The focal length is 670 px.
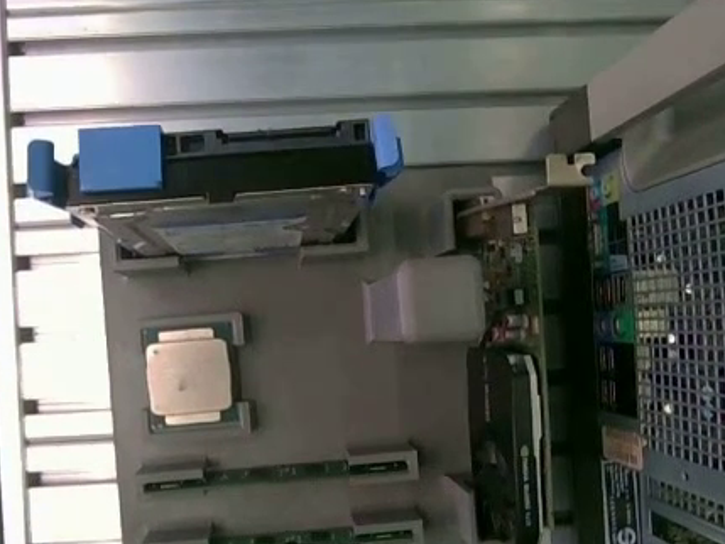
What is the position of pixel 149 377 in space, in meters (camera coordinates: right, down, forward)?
(-0.110, 0.055, 0.333)

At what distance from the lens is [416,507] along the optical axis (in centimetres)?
35.8

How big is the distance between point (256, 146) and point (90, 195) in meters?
0.055

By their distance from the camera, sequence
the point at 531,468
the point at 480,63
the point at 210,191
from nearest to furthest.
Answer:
the point at 210,191, the point at 531,468, the point at 480,63

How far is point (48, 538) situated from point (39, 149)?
244 millimetres

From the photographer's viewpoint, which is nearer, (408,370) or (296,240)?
(296,240)

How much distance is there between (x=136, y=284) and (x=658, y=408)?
266 mm

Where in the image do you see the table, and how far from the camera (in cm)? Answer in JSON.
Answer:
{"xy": [68, 374], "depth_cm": 34.8}

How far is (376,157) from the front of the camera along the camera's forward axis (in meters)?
0.219

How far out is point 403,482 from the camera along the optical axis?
0.358 m

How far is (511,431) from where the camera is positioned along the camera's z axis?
29.9 centimetres

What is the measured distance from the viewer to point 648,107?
28.9cm

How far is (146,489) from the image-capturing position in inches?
12.57

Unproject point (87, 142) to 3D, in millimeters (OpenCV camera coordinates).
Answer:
(-87, -41, 205)

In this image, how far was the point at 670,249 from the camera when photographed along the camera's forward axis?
304 mm

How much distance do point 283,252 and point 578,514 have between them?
216 millimetres

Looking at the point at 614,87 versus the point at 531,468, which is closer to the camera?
the point at 531,468

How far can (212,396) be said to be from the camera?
336 mm
